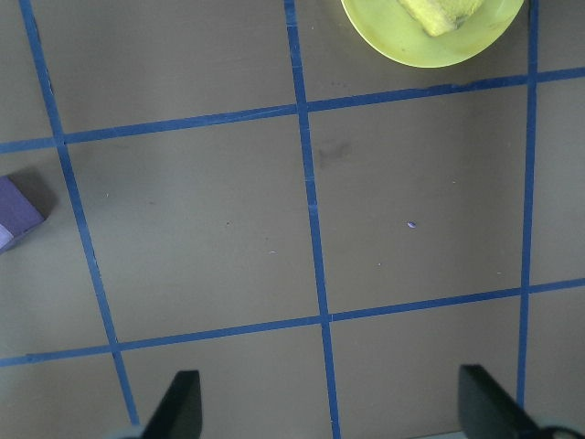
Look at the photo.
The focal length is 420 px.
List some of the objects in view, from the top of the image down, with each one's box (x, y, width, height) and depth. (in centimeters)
1. yellow plate: [341, 0, 182, 68]; 40.7 cm
2. purple block: [0, 177, 44, 76]; 41.6 cm

